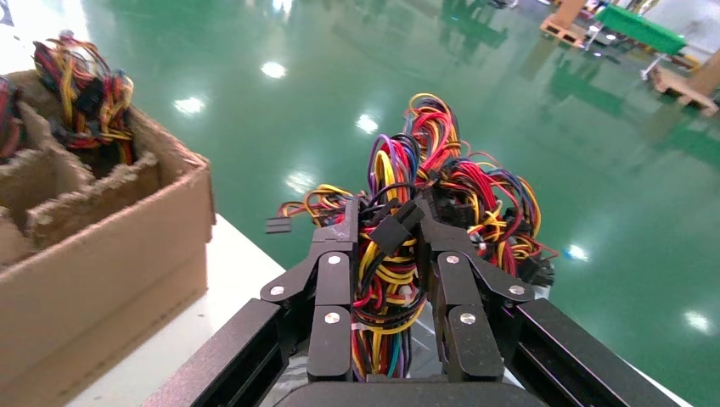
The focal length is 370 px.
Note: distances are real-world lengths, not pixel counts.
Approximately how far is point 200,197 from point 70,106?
0.21 m

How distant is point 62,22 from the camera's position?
204.7 cm

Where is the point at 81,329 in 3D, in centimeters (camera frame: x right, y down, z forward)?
(-29.2, 12.7, 38.1)

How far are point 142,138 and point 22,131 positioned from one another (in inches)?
5.16

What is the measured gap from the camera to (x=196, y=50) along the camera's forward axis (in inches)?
89.49

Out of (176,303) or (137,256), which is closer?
(137,256)

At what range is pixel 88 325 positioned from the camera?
38.6cm

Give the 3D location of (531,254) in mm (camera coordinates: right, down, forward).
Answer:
(164, 46, 358)

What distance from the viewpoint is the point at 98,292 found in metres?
0.37

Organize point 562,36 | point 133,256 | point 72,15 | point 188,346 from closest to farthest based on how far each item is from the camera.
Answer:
point 133,256, point 188,346, point 72,15, point 562,36

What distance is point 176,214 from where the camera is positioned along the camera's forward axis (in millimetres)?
413

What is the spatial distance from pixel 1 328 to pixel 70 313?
5.5cm

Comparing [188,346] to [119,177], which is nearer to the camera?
[119,177]

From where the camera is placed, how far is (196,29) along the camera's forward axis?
2448 millimetres

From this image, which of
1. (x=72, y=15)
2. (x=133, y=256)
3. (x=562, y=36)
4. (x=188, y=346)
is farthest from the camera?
(x=562, y=36)

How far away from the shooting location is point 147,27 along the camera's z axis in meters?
2.29

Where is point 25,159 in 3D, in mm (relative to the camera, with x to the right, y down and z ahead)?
(-364, -52, 397)

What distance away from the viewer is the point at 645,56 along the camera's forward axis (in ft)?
16.21

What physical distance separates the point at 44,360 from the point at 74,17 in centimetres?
254.5

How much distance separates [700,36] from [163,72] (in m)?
6.04

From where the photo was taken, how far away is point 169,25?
7.815 feet

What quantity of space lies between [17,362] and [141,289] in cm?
11.9

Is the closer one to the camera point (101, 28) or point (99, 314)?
point (99, 314)
